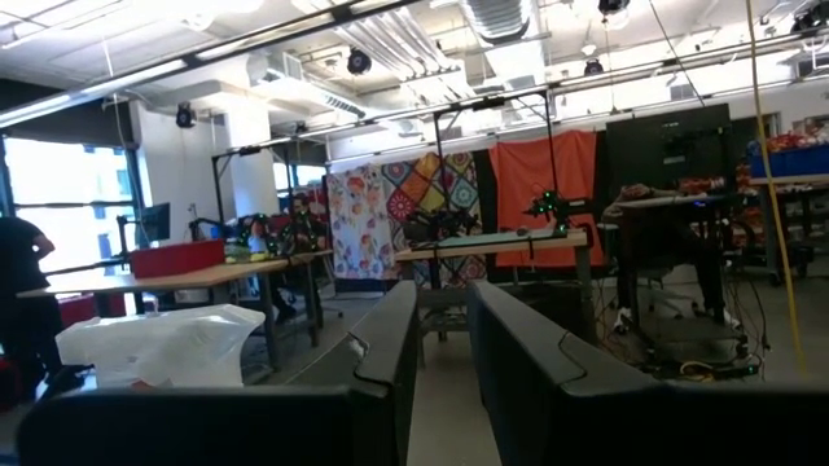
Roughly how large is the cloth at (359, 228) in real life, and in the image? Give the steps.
Actual size ≈ 136.4 cm
Edges: (353, 169), (365, 278)
Size in the image = √((365 − 353)² + (278 − 169)²) = 110 px
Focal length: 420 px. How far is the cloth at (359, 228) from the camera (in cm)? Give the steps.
Depth = focal length × actual size / size in the image = 420 × 136.4 / 110 = 520.8 cm
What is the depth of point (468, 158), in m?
4.79
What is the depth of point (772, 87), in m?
3.60
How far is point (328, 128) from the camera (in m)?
5.57
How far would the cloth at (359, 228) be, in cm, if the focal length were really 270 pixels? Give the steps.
Depth = focal length × actual size / size in the image = 270 × 136.4 / 110 = 334.8 cm
